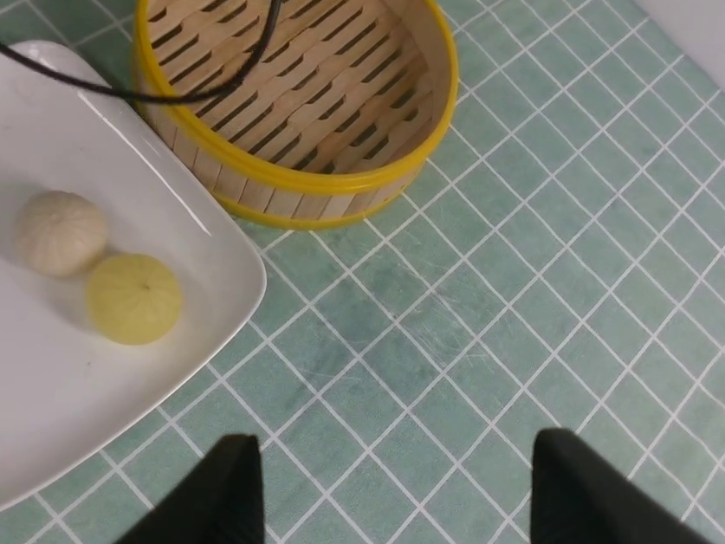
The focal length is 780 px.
Report the depth value at pixel x=675, y=449. Answer in a sentence.
The depth at pixel x=675, y=449 is 57.9 cm.
Please determine how far apart pixel x=544, y=391 and pixel x=259, y=307 are. Answer in a sentence.
The actual distance between pixel x=544, y=391 and pixel x=259, y=307 is close to 21.3 cm.
How far from the camera would you say pixel x=259, y=307 is? Answer in a sentence.
The z-distance from the camera to pixel x=259, y=307 is 52.1 cm.
How far back from the lens is pixel x=522, y=472? Answer in a sentence.
Measured from the camera, pixel x=522, y=472 is 53.2 cm away.
how far is it pixel x=462, y=14 to pixel x=675, y=449
Answer in a sentence.
distance from pixel x=462, y=14 to pixel x=675, y=449 is roughly 40.2 cm
